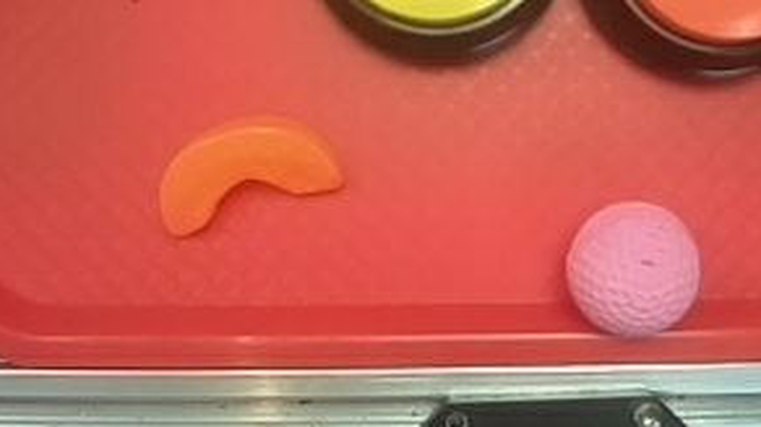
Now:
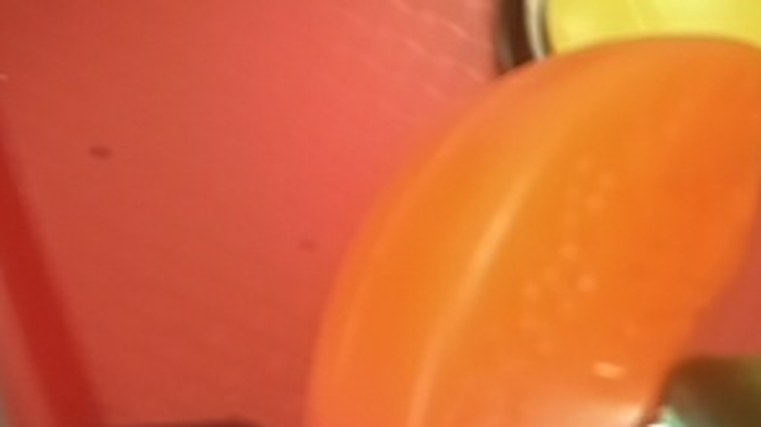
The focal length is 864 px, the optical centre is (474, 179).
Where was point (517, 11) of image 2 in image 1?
out of view
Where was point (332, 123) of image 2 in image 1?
out of view
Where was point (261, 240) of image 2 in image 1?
out of view
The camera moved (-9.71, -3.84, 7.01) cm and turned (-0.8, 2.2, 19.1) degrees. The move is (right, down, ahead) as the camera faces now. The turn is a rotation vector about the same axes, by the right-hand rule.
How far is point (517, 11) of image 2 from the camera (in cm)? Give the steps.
Match in image 1: out of view, so can't triangulate
Depth ≈ 19.7 cm
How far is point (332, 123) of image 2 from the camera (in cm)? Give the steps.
Match in image 1: out of view, so can't triangulate
Depth ≈ 21.3 cm
